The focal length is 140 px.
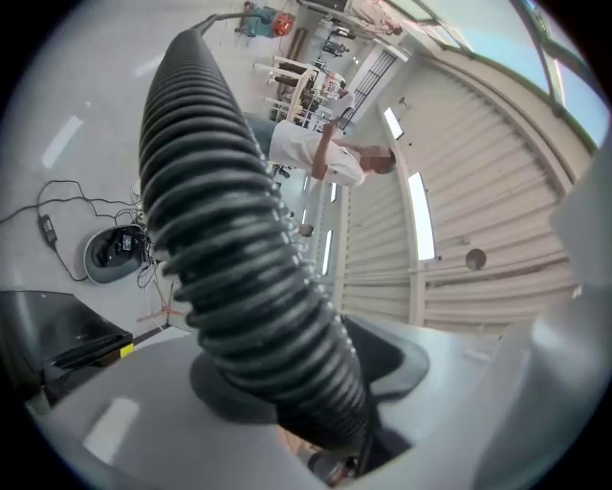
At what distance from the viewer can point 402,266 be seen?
192.0cm

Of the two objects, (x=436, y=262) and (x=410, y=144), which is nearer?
(x=436, y=262)

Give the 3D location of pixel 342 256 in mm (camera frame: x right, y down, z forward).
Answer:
(796, 267, 3449)

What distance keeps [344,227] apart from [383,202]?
49.20 inches

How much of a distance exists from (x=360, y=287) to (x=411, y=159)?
2.572m

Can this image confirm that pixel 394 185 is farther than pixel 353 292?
No

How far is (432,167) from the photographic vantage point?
1.595 metres

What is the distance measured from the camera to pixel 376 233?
103.32 inches

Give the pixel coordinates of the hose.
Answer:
(221, 211)

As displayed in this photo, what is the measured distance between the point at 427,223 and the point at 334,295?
2.510 meters

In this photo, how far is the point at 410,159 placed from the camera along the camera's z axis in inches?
78.74

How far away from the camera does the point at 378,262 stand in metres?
2.422

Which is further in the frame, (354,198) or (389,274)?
(354,198)

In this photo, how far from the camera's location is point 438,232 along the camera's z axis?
1.467 meters

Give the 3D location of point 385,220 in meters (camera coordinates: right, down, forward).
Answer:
(1.378, -0.446, 2.430)

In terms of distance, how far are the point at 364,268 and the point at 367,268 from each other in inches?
3.25

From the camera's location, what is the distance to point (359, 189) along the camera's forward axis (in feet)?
11.397

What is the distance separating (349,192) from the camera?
12.889 ft
